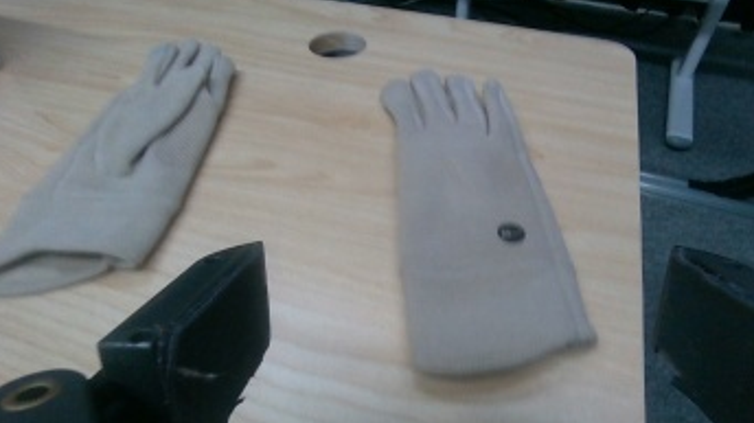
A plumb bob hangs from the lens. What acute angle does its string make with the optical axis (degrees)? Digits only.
46
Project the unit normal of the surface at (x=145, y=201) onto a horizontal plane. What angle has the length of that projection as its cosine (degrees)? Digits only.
86
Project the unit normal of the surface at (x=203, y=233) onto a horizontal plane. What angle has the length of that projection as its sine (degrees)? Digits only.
0
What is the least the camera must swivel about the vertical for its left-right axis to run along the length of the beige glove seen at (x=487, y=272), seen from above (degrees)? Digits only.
88
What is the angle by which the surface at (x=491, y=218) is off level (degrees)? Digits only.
3
